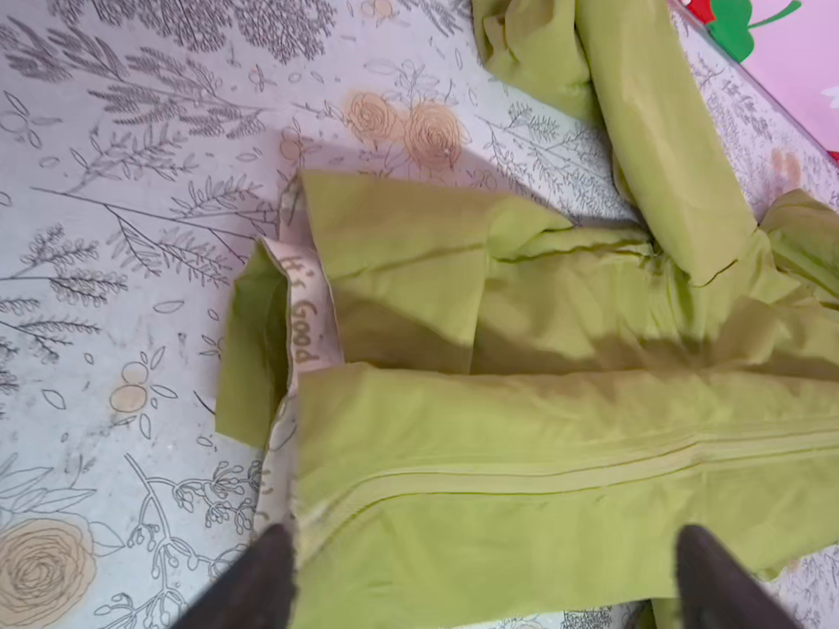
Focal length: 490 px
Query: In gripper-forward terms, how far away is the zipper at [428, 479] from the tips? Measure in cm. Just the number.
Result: 7.3
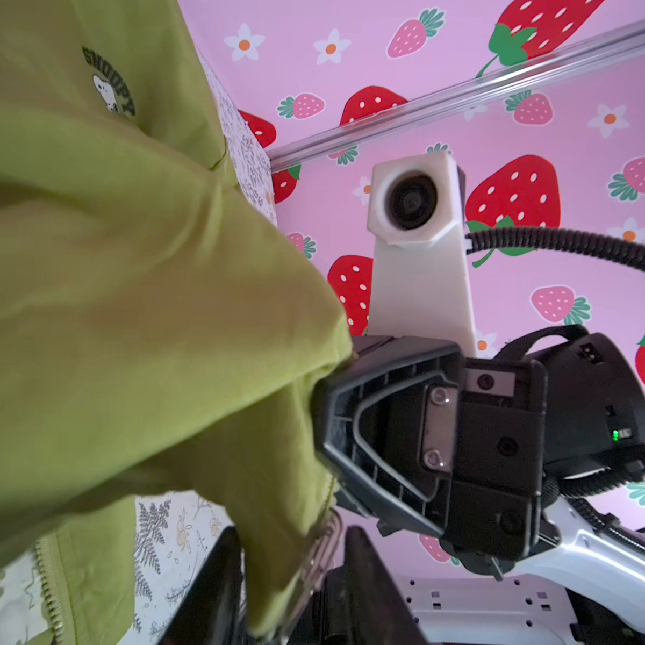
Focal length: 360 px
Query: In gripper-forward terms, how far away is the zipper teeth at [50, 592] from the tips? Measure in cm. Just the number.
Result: 5.6
